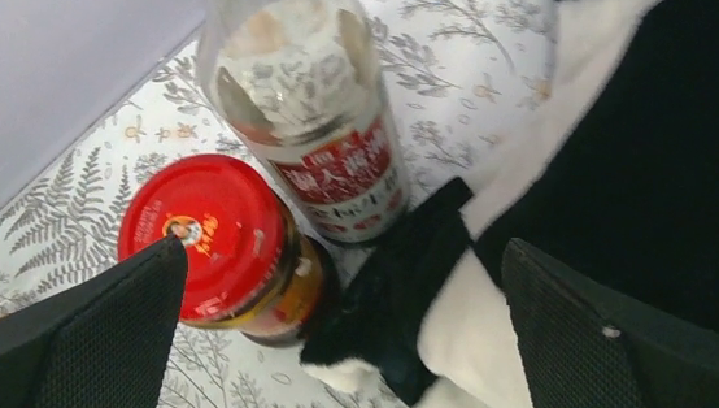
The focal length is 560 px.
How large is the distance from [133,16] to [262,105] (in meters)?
0.28

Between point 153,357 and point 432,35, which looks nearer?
point 153,357

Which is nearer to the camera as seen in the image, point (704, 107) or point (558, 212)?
point (704, 107)

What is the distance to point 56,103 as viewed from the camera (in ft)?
1.35

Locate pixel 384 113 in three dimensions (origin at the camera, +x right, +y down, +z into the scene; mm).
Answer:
(10, -36, 223)

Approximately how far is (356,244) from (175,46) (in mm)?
225

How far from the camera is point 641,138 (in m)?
0.18

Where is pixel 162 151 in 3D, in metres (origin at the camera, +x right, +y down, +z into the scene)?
(-0.137, -0.037, 0.385)

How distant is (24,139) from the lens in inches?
16.25

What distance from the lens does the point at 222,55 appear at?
0.588 feet

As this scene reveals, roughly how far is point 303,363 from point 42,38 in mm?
283

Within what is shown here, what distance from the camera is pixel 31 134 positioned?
415 millimetres

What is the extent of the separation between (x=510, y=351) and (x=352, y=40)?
0.415 feet

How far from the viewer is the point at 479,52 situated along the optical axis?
1.209 ft

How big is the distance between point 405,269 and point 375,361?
0.150 ft

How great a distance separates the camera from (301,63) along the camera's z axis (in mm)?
176

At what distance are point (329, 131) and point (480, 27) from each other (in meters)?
0.22

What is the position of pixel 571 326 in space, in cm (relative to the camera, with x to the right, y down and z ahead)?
(4.0, 2.3, 10.7)

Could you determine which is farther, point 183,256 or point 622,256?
point 622,256

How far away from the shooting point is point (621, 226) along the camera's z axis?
18.5cm

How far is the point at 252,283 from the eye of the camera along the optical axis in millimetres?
203

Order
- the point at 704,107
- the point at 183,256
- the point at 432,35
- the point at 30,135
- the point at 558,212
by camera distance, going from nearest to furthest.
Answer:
the point at 183,256, the point at 704,107, the point at 558,212, the point at 432,35, the point at 30,135

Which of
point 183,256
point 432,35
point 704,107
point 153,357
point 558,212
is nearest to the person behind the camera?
point 153,357
